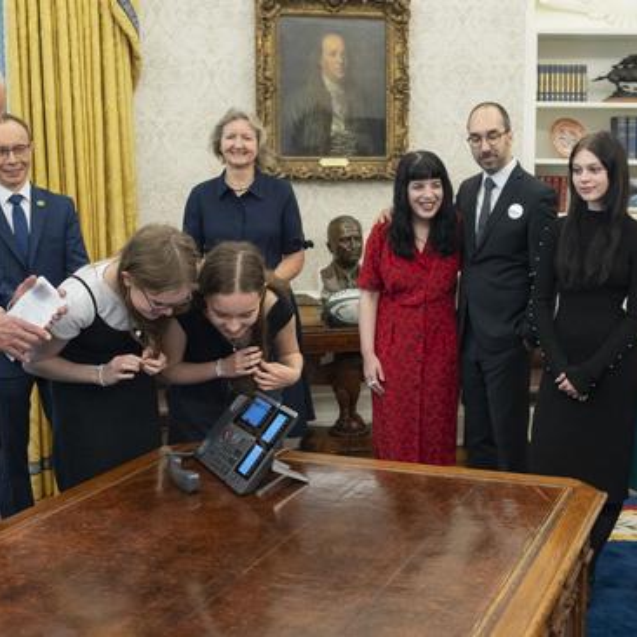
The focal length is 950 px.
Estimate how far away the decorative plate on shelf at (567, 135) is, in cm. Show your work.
Opposite edges: (579, 121), (556, 152)
Actual size ≈ 21.8 cm
Size in pixels = √((579 − 556)² + (152 − 121)²) = 39 px
Depth = focal length × actual size ÷ size in pixels = 950 × 21.8 ÷ 39 = 531.0 cm
